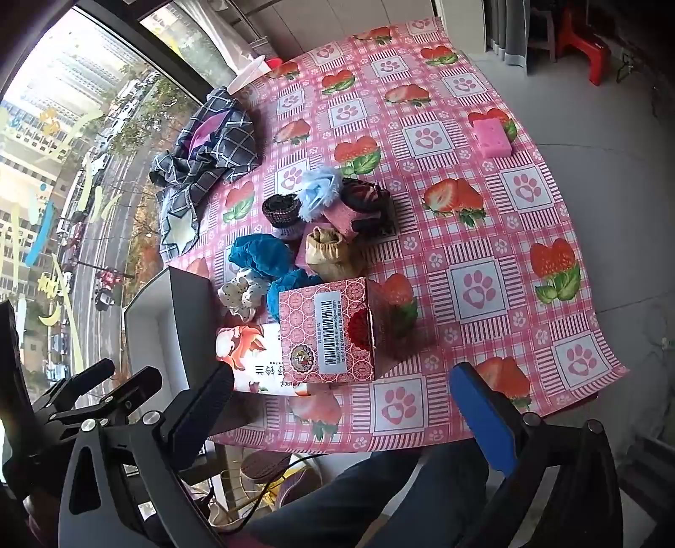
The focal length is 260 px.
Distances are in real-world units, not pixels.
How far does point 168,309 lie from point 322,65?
678 millimetres

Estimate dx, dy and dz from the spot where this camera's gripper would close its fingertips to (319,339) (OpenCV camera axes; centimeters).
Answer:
(-1.7, 0.2, 6.4)

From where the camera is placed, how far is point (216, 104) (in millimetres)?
480

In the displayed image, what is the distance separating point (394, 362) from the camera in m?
0.26

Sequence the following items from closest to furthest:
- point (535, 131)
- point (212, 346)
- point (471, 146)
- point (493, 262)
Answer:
1. point (493, 262)
2. point (471, 146)
3. point (212, 346)
4. point (535, 131)

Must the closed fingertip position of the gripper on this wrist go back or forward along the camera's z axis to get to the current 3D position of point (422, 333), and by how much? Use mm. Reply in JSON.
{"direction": "forward", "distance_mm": 180}

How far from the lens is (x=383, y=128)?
1.257ft

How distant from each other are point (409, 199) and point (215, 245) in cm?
36.5

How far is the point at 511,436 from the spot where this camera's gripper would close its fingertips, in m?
0.09

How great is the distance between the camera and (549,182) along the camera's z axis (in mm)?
264

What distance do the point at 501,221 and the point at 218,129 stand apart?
558 millimetres

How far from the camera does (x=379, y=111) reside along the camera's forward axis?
1.293 ft

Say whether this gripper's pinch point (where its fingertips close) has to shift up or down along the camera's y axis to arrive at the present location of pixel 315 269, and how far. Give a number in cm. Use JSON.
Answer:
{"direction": "up", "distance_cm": 6.0}

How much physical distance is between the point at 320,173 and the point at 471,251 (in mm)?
210

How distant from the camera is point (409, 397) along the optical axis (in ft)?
0.96

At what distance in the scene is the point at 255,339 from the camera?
1.032 ft

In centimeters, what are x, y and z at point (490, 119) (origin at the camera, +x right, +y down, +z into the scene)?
(23.8, -26.8, 29.6)

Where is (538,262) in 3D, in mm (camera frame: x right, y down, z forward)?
(258, -33, 266)

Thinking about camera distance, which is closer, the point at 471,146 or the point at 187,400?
the point at 187,400

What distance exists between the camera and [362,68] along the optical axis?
43.2 cm

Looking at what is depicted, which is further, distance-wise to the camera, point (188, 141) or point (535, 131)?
point (535, 131)

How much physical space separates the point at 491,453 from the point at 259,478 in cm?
79.4

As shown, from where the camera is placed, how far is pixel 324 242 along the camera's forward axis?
12.35 inches

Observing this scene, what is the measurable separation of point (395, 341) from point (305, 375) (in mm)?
123

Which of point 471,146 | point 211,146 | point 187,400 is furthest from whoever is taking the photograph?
point 211,146

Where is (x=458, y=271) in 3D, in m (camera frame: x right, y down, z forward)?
(0.150, -0.021, 0.306)
